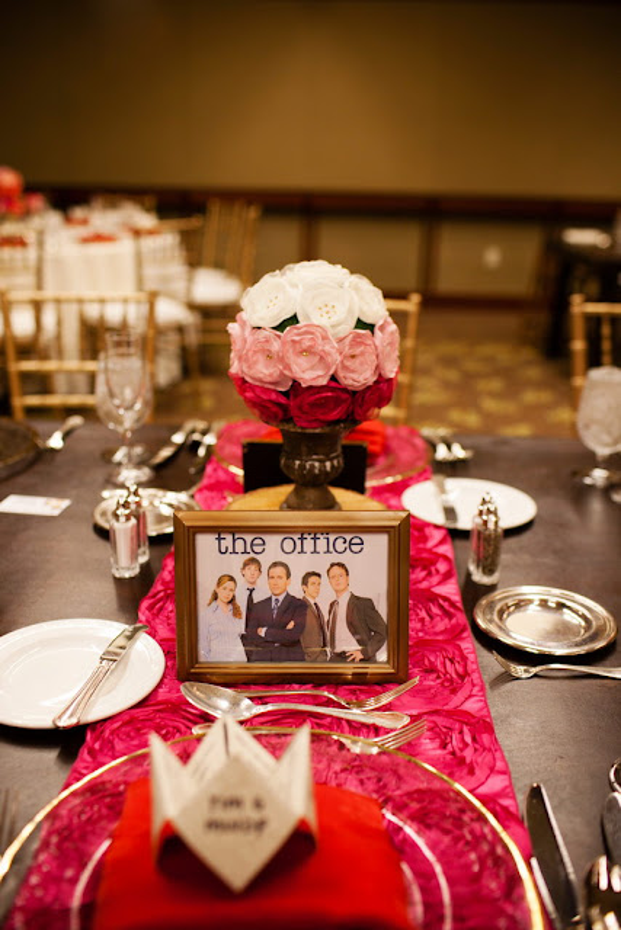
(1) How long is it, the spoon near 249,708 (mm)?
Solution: 197 mm
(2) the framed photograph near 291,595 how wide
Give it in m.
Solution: 0.207 m
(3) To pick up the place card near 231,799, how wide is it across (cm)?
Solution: 11.6 cm
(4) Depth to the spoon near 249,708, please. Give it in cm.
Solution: 110.1 cm
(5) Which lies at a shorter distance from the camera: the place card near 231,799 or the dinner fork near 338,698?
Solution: the place card
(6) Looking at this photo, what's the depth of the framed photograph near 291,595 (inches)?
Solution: 45.1 in
